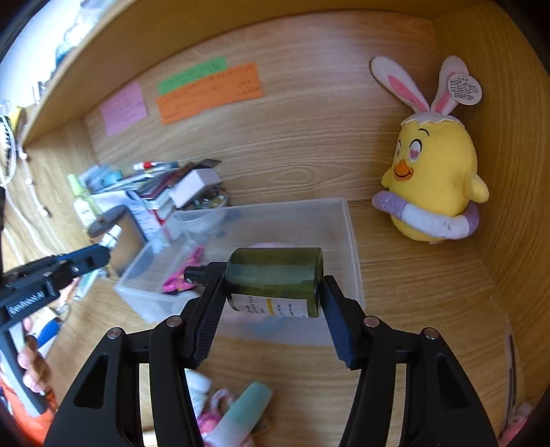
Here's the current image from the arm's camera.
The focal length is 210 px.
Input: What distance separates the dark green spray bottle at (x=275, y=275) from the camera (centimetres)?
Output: 10.5 cm
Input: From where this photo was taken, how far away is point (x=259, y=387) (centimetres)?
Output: 14.5 cm
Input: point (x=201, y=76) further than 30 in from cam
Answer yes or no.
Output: No
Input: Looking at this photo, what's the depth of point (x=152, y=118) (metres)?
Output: 0.341 m
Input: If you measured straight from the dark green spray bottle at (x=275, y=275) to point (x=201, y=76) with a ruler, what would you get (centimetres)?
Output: 35.9 cm
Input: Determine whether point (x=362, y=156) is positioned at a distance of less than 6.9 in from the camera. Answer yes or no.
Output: No
